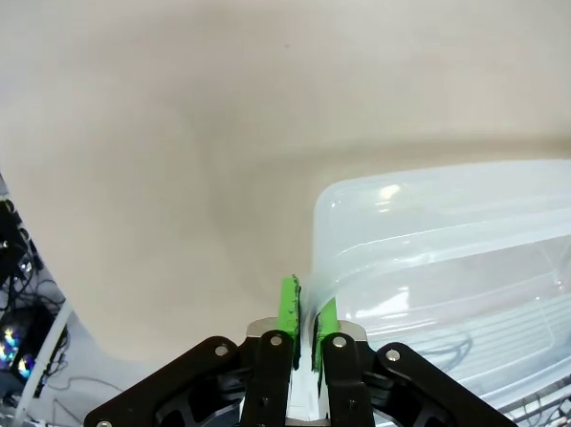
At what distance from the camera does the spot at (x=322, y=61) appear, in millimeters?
184 millimeters
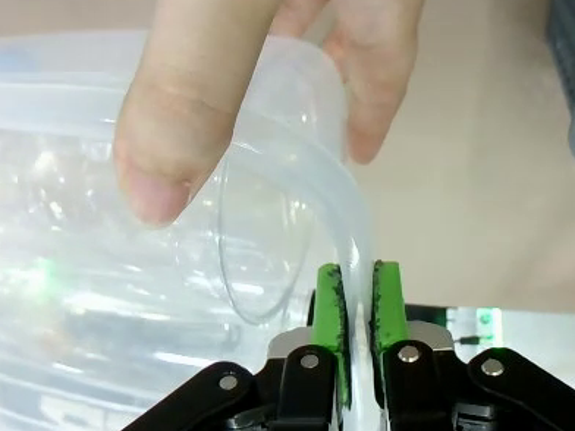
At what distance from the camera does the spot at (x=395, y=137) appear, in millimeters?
401 millimeters
